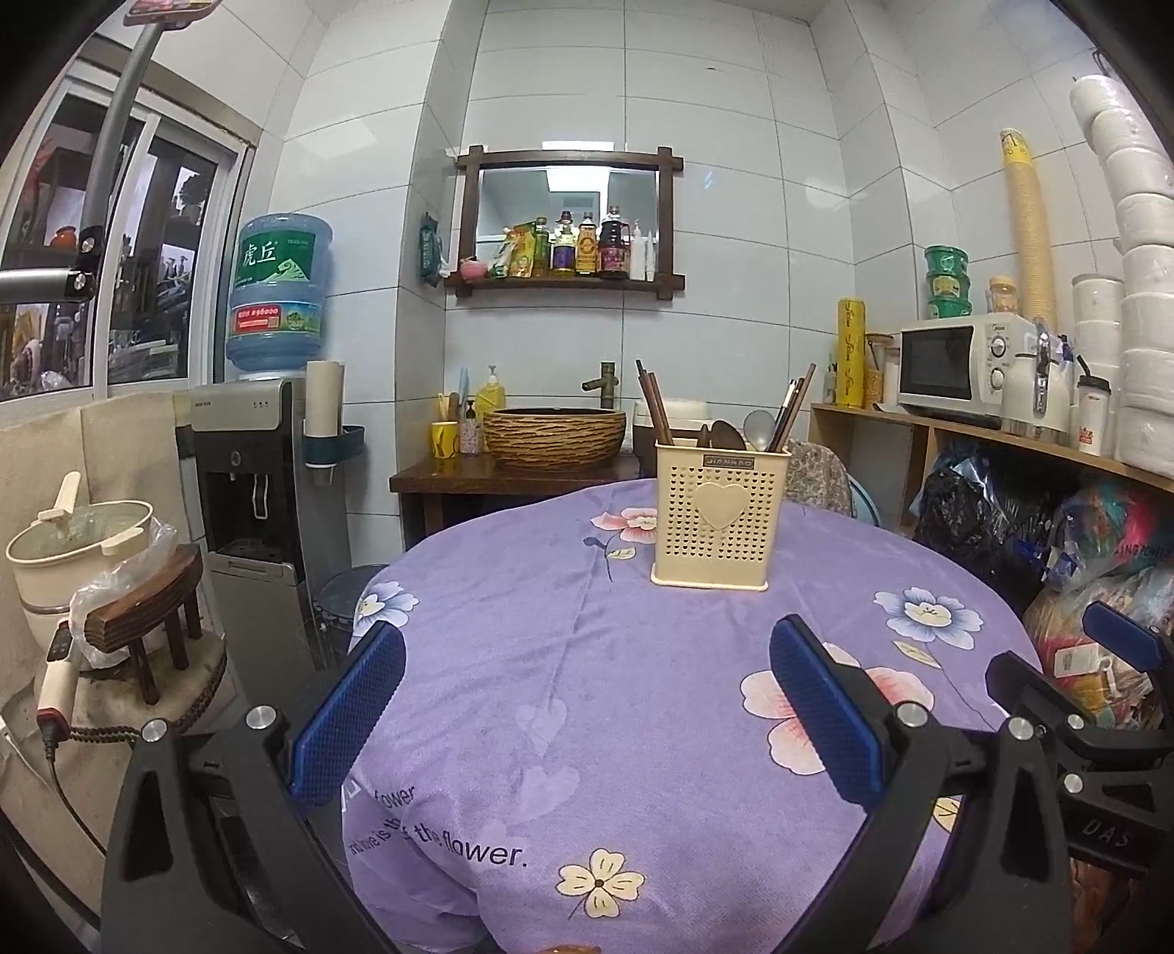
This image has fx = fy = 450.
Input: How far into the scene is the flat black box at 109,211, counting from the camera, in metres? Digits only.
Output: flat black box not found
Input: Find the woven basin. Give the pixel, then the depth in metres.
Output: 554,437, 1.038 meters
Input: Give the pixel coordinates of a cream perforated utensil holder.
Output: 718,517
